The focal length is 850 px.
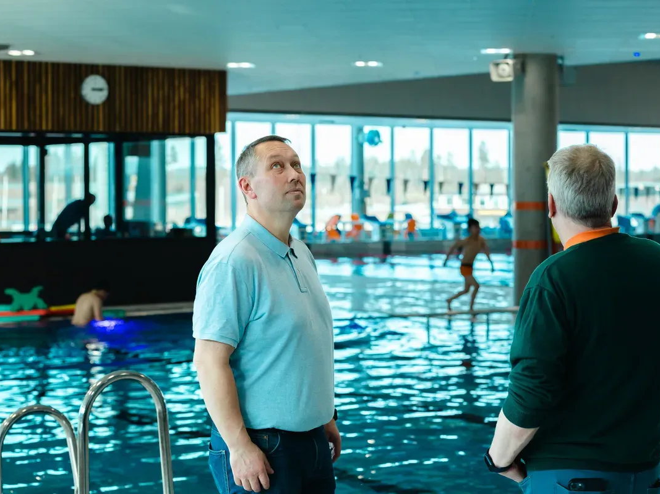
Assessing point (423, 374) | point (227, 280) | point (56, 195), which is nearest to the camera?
point (227, 280)

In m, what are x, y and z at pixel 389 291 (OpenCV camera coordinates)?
(1.03, 0.78, 14.77)

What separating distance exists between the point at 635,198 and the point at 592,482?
103 ft

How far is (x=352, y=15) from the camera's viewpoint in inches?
348

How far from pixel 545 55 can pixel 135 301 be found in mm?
6846

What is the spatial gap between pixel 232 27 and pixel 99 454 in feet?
18.7

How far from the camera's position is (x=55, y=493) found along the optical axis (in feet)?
14.7

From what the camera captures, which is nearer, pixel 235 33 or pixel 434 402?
pixel 434 402

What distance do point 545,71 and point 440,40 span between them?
183cm

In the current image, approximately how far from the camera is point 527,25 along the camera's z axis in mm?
9470

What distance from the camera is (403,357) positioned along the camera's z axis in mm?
8613

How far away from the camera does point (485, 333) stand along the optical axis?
33.0 ft

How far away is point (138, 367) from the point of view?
8.10 m

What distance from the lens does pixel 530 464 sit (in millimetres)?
2004

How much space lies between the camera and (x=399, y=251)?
26.6 m

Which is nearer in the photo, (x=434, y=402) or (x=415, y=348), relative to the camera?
(x=434, y=402)

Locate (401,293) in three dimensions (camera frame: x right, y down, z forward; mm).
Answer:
(1226, 787, 14559)

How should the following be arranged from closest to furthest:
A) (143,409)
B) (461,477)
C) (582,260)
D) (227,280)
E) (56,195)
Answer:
(582,260) < (227,280) < (461,477) < (143,409) < (56,195)

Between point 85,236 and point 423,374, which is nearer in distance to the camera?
point 423,374

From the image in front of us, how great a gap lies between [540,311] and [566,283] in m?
0.09

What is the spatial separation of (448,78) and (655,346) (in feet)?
69.8

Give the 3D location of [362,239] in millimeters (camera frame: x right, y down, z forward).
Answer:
(1034, -248, 27392)

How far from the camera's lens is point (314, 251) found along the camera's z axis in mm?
24981
